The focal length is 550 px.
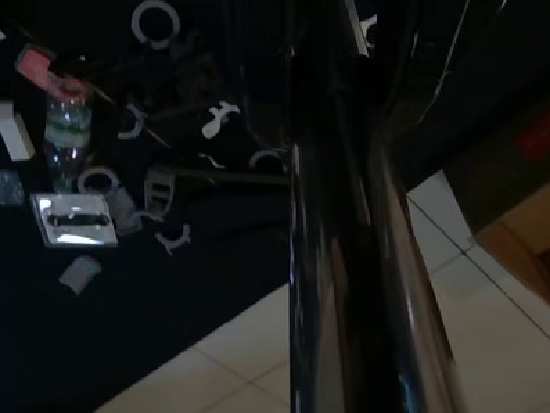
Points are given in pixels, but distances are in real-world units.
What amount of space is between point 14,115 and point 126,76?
0.176 metres

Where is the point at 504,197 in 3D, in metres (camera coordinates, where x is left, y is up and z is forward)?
(-0.298, 0.013, 0.731)

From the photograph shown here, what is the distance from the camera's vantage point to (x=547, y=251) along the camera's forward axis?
95.4cm

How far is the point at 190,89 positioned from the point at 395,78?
680mm

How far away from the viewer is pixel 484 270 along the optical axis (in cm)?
99.8

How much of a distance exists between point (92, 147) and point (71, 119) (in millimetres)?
69

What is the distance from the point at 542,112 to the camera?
770mm

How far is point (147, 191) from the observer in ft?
2.870

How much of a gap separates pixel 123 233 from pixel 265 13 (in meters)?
0.901

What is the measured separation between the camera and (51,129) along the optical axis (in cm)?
78.5

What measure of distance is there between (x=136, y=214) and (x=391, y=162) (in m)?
0.868

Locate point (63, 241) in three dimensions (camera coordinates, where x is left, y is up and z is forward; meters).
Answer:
(0.349, -0.057, 0.936)

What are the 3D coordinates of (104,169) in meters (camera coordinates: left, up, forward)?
(0.258, 0.057, 0.859)

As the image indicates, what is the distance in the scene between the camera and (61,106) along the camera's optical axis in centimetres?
77.6

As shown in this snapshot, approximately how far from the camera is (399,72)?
80mm

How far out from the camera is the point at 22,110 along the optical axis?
81.4cm

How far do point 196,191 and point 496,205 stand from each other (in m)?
0.439

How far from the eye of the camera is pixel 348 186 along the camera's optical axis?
0.072m
